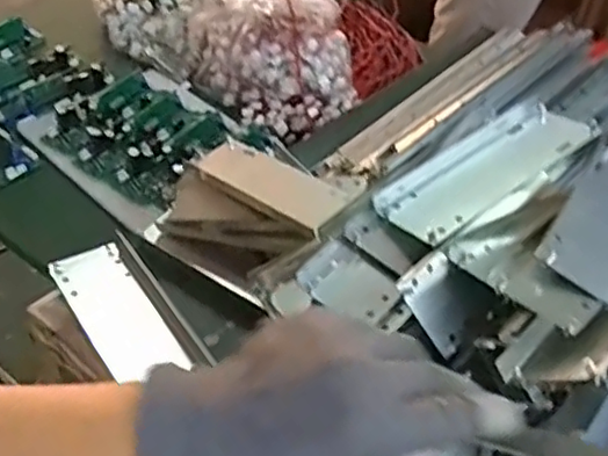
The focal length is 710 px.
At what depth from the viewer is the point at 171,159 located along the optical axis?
815mm

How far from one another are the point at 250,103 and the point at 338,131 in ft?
0.554

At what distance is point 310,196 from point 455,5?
959mm

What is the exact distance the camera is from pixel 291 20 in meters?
0.923

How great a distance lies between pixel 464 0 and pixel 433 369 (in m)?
1.252

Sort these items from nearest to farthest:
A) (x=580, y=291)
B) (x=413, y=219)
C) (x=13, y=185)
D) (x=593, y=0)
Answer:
(x=580, y=291) → (x=413, y=219) → (x=13, y=185) → (x=593, y=0)

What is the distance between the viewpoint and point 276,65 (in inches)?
35.99

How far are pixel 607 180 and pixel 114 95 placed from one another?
608 mm

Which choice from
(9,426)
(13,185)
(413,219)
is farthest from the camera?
(13,185)

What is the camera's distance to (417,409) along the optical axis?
0.301 meters

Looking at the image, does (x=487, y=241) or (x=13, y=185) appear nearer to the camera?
(x=487, y=241)

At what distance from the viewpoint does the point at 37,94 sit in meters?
0.908

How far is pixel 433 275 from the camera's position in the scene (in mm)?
504

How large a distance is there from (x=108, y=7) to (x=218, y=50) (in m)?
0.226

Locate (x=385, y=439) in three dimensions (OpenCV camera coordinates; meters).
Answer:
(0.033, 0.086, 0.296)

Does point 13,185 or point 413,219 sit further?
point 13,185

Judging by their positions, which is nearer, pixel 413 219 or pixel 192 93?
pixel 413 219

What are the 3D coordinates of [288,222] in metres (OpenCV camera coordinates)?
(-0.014, -0.005, 0.633)

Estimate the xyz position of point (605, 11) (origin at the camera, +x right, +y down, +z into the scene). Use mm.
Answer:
(756, -547, 1811)

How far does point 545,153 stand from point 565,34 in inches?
15.90

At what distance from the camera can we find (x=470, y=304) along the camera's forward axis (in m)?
0.510

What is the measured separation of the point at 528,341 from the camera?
0.479 m

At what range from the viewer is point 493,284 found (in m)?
0.473
